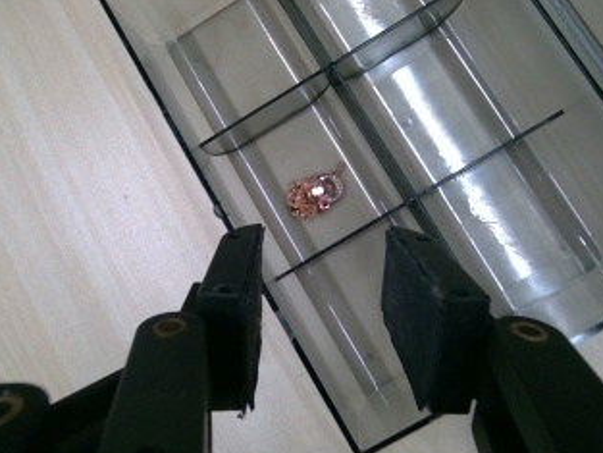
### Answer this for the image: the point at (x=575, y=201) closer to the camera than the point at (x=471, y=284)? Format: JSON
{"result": false}

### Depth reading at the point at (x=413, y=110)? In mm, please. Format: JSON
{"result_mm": 180}

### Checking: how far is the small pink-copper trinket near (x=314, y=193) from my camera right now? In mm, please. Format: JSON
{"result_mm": 180}

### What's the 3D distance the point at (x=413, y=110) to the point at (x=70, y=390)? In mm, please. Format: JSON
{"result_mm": 197}

